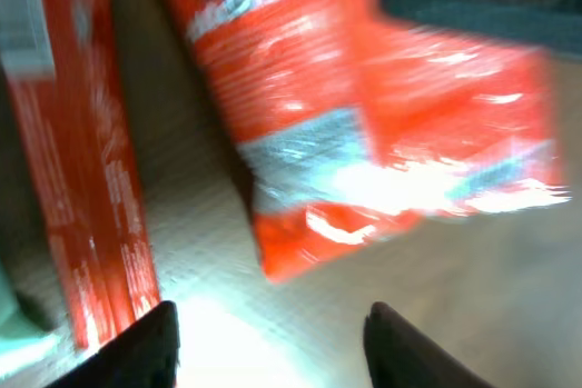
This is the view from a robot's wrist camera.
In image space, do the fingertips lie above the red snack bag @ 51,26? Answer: No
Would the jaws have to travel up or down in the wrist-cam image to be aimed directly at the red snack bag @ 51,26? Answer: Up
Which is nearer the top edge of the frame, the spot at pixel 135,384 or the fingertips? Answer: The fingertips
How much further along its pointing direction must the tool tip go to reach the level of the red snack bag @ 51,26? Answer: Around 2.8 centimetres
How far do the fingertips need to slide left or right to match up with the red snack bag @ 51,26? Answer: 5.3 centimetres left
